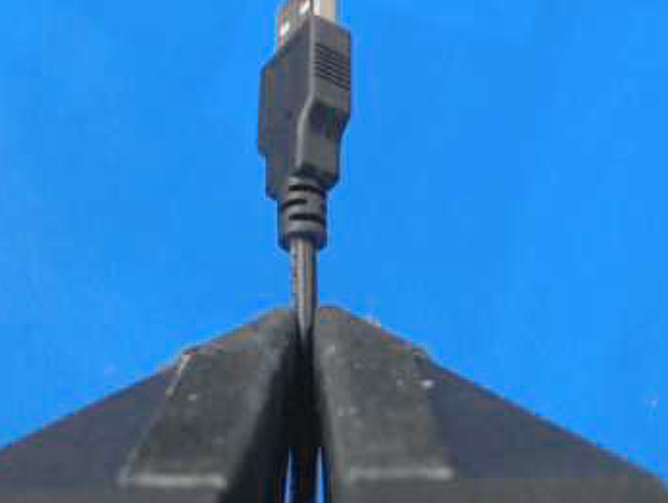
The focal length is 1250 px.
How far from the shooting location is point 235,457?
101 millimetres

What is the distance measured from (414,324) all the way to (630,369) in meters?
0.050

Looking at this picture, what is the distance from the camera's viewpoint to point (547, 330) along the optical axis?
289 millimetres

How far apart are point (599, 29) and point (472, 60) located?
0.122ft

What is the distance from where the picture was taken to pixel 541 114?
321 mm

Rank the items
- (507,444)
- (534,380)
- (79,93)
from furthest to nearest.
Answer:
(79,93)
(534,380)
(507,444)

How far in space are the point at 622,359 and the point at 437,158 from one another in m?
0.067

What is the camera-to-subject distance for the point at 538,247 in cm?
30.0

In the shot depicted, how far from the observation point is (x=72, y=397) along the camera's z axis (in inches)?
10.67

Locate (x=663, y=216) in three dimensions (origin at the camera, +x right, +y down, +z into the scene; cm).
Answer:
(8.0, -0.8, 30.8)

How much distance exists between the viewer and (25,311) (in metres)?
0.281

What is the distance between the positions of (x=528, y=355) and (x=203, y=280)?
3.01 inches

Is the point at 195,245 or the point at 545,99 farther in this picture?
the point at 545,99

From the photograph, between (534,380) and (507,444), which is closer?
(507,444)

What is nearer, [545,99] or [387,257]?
[387,257]

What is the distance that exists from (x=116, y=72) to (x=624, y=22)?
0.136 metres

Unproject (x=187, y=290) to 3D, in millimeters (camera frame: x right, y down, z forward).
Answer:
(-34, 9, 287)

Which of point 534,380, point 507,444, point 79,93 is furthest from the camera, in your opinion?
point 79,93

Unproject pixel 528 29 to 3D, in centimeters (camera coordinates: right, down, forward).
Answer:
(5.2, -5.9, 33.5)

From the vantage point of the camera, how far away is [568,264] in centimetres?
29.8

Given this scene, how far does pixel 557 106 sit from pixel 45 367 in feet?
0.473

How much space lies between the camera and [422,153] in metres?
0.312

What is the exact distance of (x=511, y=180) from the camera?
0.310m
